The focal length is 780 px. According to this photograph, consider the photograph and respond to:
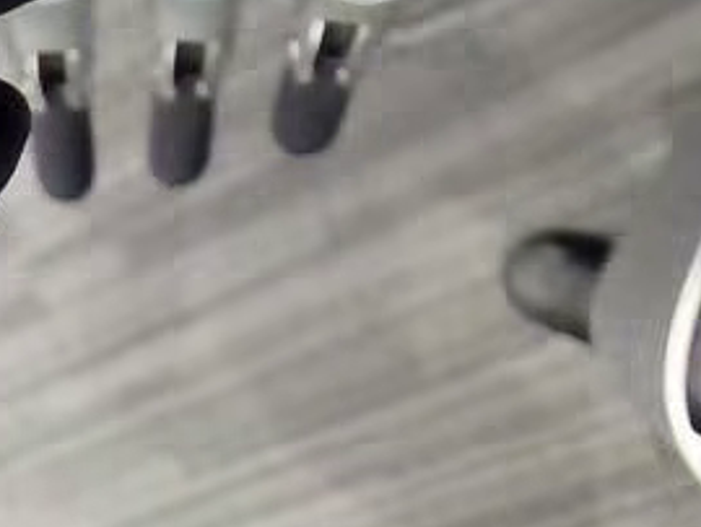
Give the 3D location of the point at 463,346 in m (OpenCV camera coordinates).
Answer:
(0.079, 0.061, 0.615)

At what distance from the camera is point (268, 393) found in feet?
2.05

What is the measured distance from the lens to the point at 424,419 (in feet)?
2.02

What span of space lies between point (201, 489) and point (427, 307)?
229mm

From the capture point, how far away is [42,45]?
139 millimetres

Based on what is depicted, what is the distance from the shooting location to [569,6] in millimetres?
627

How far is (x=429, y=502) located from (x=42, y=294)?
0.36 metres

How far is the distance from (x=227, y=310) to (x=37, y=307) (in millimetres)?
173

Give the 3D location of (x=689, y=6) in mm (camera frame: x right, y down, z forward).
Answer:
(226, -179, 618)

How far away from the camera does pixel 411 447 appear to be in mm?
614

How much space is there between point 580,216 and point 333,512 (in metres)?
0.28

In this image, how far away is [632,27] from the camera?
0.62 m

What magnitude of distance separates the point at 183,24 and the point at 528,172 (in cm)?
50.1

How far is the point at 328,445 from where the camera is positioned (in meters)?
0.62

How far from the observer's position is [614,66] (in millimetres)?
621

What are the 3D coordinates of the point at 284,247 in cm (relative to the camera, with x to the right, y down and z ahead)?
(-5.3, -1.3, 63.1)

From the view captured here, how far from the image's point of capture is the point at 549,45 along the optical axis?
24.69 inches
